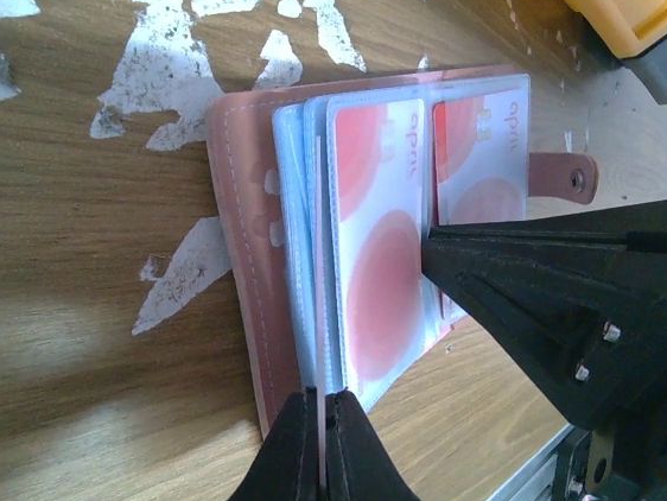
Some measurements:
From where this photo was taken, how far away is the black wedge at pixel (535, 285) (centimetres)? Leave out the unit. 13.7
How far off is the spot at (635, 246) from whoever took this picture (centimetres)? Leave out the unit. 14.0
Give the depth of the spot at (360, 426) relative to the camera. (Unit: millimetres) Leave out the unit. 75
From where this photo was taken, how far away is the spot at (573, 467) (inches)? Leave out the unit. 14.6
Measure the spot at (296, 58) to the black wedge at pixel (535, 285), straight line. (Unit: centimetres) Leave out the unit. 9.3
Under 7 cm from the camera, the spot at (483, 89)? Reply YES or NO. NO
